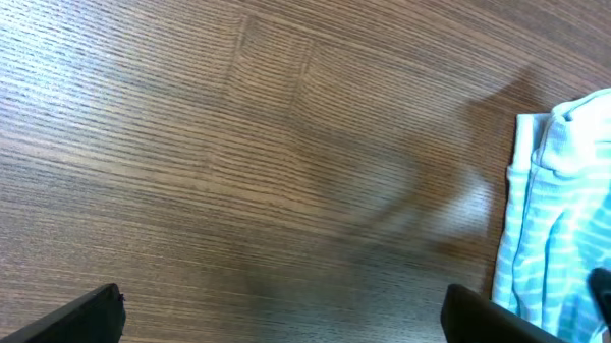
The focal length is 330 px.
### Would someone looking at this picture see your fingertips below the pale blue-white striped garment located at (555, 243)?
Yes.

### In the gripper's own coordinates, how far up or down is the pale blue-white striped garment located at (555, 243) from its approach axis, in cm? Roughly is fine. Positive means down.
7

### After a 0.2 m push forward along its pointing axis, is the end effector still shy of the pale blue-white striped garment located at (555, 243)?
No.

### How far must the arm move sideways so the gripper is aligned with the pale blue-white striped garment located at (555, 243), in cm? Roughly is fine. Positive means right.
19

